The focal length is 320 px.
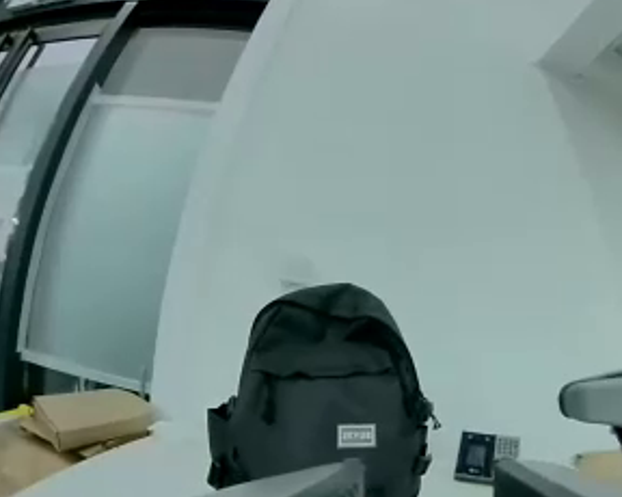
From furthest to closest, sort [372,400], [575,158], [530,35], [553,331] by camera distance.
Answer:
[530,35] > [575,158] > [553,331] > [372,400]

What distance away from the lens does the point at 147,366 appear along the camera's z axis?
4.239 feet

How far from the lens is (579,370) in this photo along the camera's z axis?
861 mm

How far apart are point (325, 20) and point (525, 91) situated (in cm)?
87.7

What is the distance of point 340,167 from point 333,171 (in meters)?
0.026

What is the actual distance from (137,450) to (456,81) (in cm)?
156.3

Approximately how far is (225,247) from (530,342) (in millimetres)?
1054

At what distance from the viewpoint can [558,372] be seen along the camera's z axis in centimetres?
86.7

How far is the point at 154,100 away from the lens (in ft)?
5.305

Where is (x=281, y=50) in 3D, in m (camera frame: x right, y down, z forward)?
(-0.143, -0.744, 1.230)

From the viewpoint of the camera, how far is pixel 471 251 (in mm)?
1002

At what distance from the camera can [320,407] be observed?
0.420m

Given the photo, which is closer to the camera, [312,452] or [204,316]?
[312,452]

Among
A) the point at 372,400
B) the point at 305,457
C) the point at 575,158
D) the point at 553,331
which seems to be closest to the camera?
the point at 305,457

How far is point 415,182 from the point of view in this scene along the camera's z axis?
1072 millimetres

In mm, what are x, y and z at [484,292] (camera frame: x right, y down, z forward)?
(566, 135, 963)

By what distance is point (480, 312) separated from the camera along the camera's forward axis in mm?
947

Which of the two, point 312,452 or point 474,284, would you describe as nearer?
point 312,452

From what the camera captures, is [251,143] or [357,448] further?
[251,143]

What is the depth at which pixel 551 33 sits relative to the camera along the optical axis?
1.093 metres

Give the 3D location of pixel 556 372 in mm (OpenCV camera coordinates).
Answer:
(848, 426, 867)

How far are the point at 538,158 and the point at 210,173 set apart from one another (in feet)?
3.901

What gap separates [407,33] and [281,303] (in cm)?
128.9
